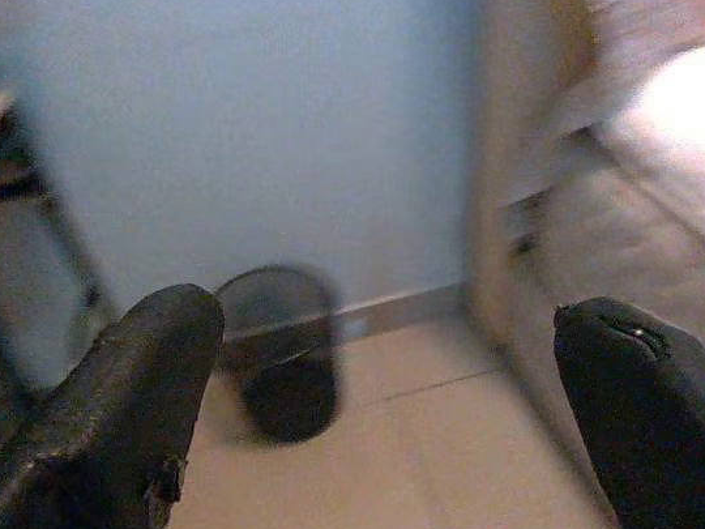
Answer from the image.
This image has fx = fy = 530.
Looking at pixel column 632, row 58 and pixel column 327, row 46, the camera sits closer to pixel column 632, row 58.
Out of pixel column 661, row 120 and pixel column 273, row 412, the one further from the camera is pixel column 273, row 412.
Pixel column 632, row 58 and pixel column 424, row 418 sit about 0.642 meters from each other.
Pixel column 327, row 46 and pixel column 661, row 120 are 0.477 meters apart.
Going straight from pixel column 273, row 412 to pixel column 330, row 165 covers 0.441 meters.
